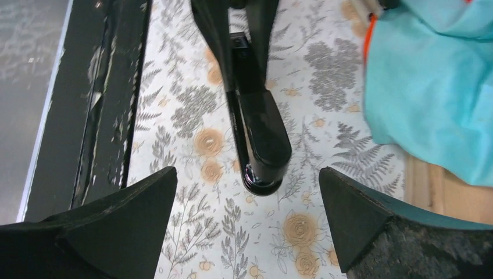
1. How far must I translate sideways so my jaws align with the black stapler? Roughly is fine. Spell it out.
One centimetre right
2. How far forward along the approach axis does the black stapler sit relative to the gripper's fingertips? Roughly is fine. Spell it out.
Two centimetres
